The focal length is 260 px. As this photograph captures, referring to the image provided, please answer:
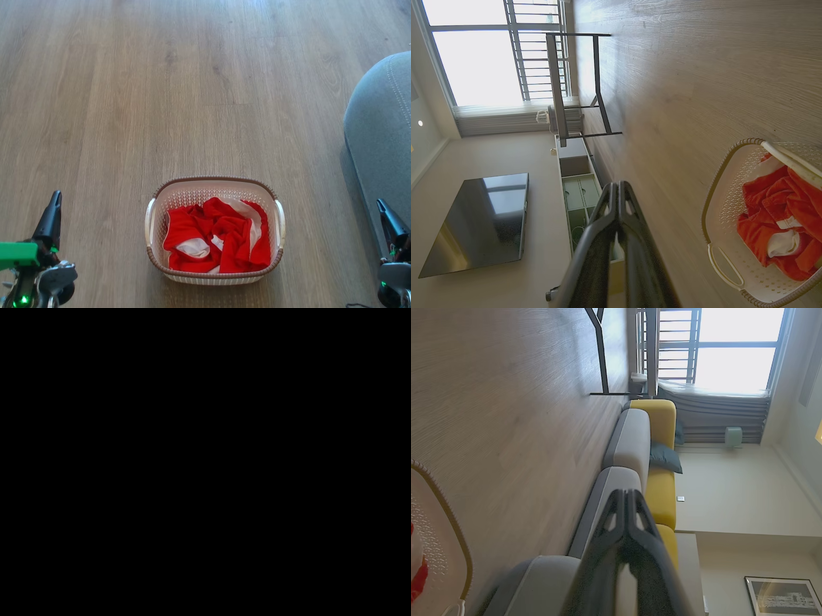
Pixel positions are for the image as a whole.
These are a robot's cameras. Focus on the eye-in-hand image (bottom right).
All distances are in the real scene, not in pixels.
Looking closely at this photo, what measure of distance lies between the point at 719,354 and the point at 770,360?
678mm

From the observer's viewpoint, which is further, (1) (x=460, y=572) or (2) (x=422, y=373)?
(2) (x=422, y=373)

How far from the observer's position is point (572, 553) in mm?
1365

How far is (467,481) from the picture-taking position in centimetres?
70.5

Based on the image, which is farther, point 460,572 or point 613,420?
point 613,420

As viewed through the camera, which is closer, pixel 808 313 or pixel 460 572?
pixel 460 572

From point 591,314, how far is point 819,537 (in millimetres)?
2734

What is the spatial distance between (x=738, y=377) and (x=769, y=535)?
221.3 cm

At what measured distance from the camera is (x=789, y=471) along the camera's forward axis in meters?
3.182

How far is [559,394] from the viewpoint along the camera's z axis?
1292 mm

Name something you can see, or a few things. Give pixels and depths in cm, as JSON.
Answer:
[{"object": "basket", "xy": [441, 530], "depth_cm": 46.8}]

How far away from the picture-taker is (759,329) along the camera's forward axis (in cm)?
315.4

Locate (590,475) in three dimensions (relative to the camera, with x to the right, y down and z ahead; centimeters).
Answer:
(-18.2, 9.7, 183.7)

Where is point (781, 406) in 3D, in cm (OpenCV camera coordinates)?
(216.3, -73.9, 327.7)

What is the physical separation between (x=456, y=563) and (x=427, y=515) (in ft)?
0.348

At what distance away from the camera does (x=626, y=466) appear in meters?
2.096

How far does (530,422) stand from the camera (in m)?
1.035

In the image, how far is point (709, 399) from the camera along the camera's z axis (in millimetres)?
3572
